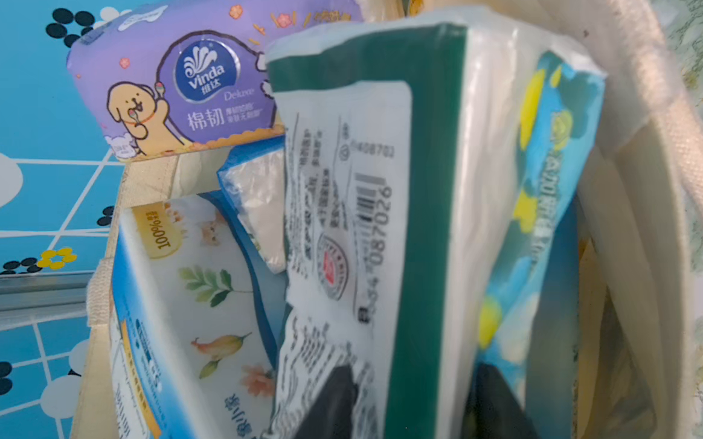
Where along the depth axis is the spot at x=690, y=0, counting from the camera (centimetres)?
26.9
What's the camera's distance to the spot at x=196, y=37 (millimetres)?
159
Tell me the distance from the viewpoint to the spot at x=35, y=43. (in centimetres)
39.0
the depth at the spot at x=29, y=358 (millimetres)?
551
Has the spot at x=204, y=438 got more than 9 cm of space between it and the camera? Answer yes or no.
Yes
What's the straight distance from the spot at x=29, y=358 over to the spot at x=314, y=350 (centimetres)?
57.2
